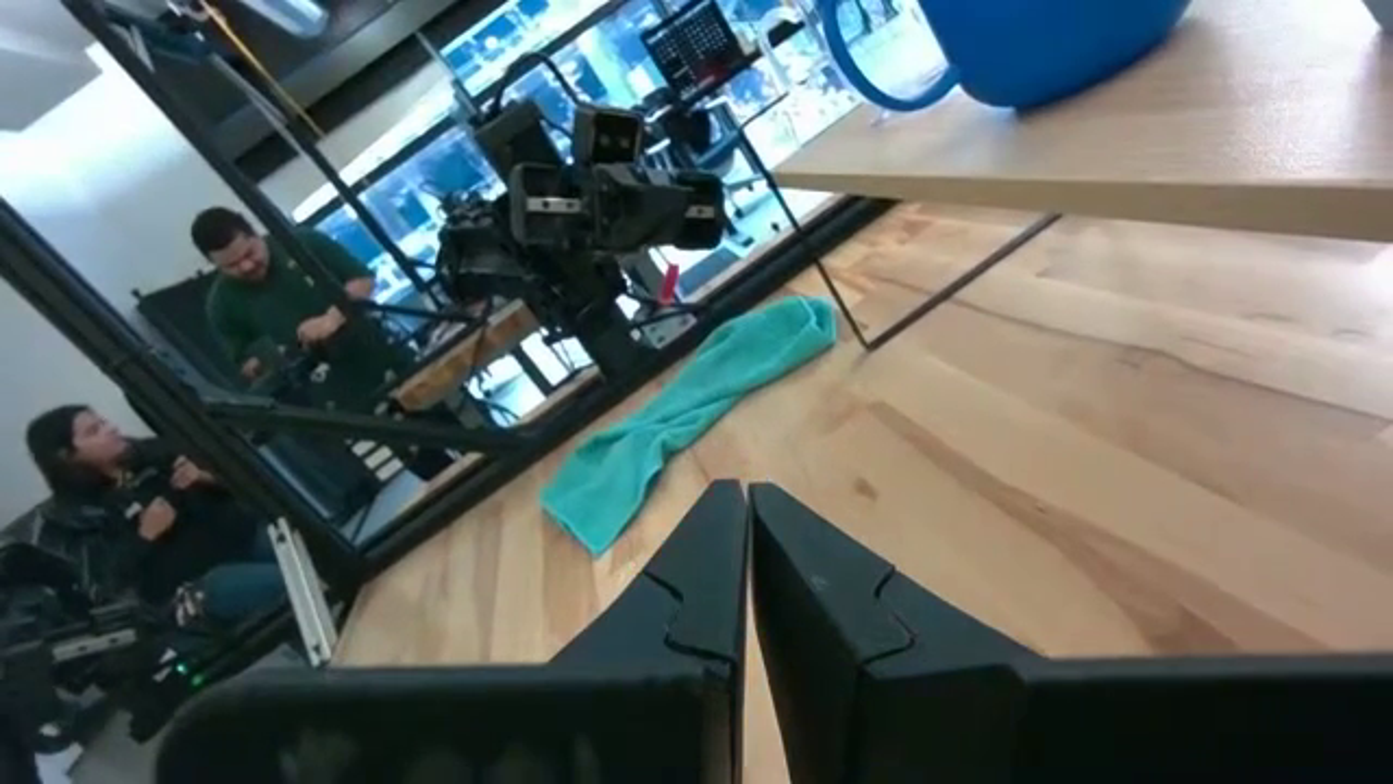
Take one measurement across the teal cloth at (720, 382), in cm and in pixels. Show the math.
Actual size ≈ 26.9 cm
Edges: (561, 526), (813, 299)
Size in pixels = √((813 − 561)² + (526 − 299)²) = 339 px
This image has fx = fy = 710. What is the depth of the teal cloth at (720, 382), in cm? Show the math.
Distance = focal length × actual size ÷ size in pixels = 710 × 26.9 ÷ 339 = 56.3 cm
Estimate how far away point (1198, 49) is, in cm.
21.6
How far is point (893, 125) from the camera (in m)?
0.36
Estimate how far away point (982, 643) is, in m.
0.06
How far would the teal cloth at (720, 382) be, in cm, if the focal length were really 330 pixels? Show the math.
Distance = focal length × actual size ÷ size in pixels = 330 × 26.9 ÷ 339 = 26.2 cm
